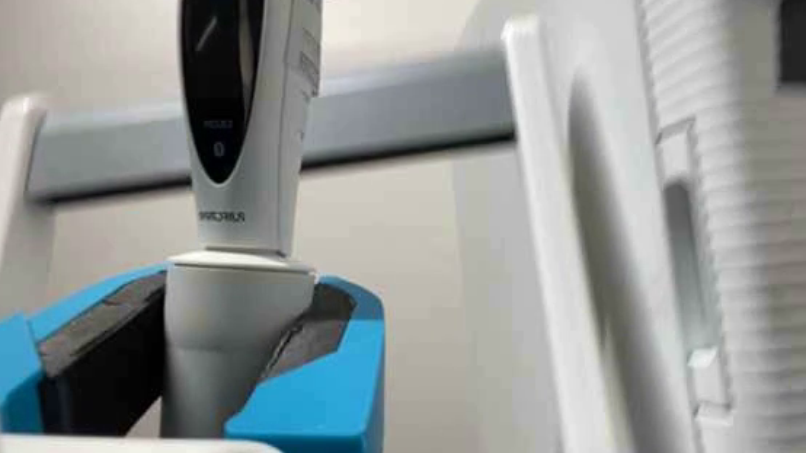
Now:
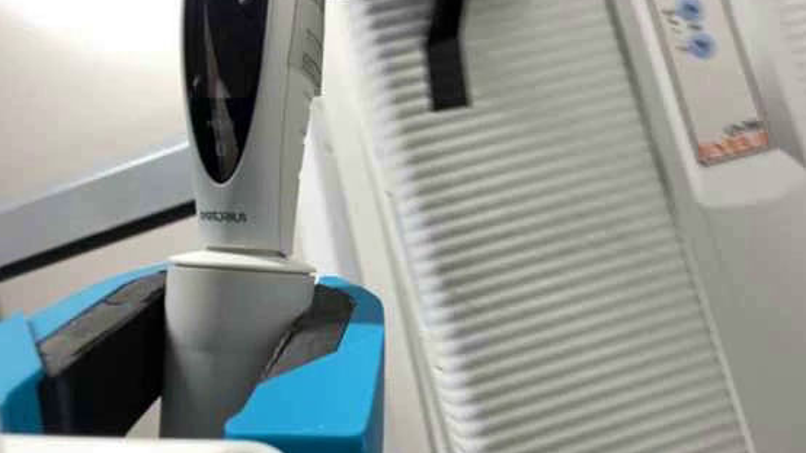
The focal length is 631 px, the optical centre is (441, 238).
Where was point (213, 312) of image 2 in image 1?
moved
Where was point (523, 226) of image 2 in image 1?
out of view
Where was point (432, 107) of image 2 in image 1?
[779, 78]
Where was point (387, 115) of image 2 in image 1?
[720, 85]
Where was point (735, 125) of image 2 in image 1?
out of view
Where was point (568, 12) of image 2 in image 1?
out of view
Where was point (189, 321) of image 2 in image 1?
moved
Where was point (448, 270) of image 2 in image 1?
[776, 287]
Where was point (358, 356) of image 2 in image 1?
on the gripper
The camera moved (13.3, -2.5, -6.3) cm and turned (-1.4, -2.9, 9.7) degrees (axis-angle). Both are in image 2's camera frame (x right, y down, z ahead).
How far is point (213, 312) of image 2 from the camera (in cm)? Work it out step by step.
Same point in image 1: it moved, so can't triangulate
Estimated depth ≈ 10.8 cm
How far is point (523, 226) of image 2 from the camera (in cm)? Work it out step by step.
Same point in image 1: out of view, so can't triangulate
Estimated depth ≈ 29.7 cm
